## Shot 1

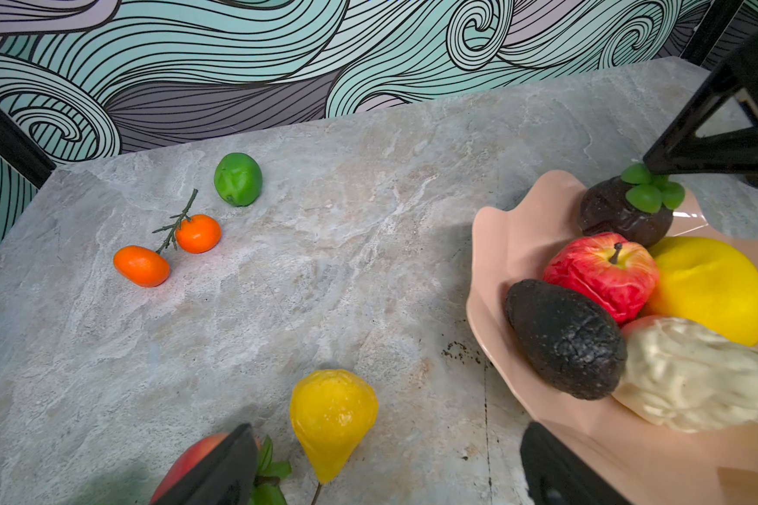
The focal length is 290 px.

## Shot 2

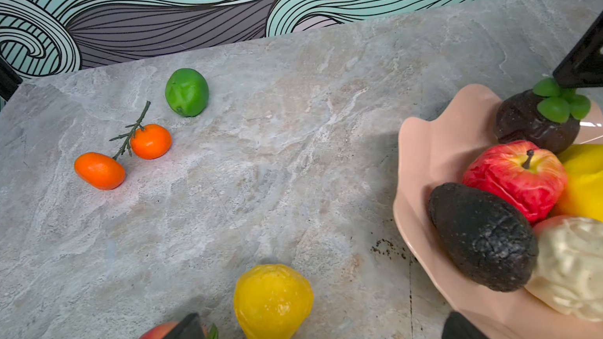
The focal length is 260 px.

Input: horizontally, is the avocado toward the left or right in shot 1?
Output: right
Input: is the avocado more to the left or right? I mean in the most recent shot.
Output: right
